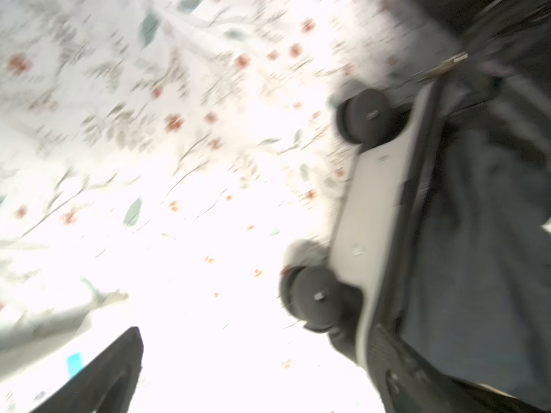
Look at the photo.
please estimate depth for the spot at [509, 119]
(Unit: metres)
0.30 metres.
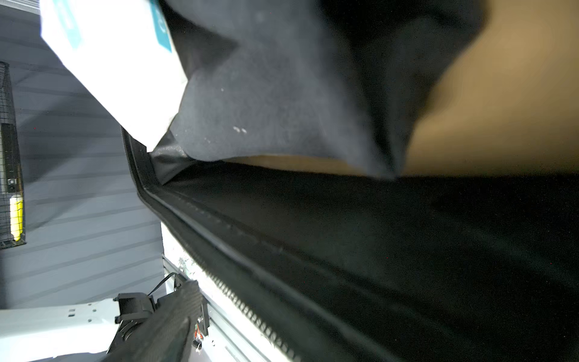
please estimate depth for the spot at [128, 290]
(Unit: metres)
0.65 metres.
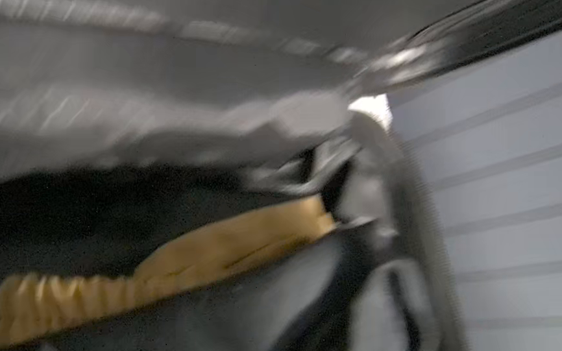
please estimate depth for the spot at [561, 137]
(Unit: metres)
0.53 metres.
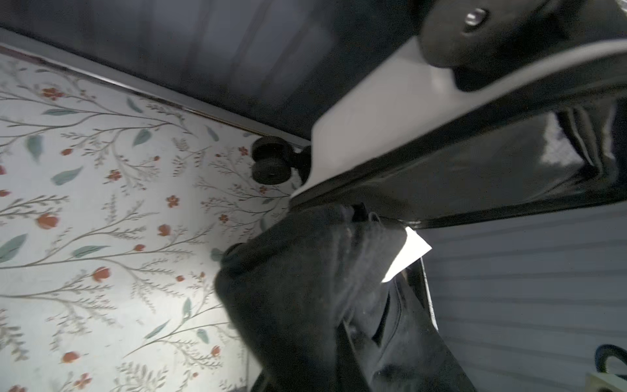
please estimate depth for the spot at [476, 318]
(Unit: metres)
0.65 metres.
